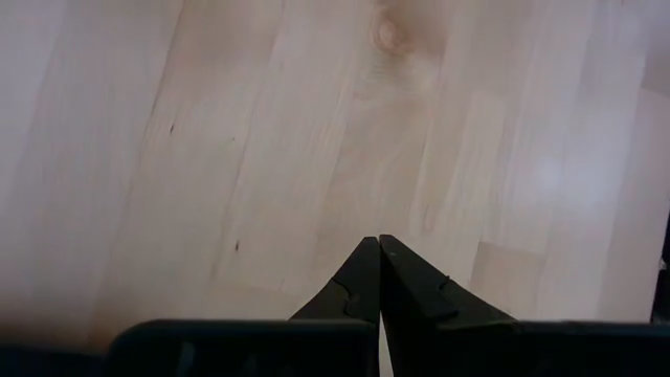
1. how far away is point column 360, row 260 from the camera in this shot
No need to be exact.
3 in.
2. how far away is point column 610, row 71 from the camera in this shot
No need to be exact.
9 in.
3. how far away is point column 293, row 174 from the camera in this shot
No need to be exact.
7 in.
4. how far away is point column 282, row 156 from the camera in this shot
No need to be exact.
7 in.
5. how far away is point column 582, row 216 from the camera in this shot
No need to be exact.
9 in.
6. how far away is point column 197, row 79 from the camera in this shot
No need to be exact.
7 in.
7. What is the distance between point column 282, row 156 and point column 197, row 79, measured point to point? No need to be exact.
2 in.
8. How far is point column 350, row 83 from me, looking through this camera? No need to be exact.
7 in.
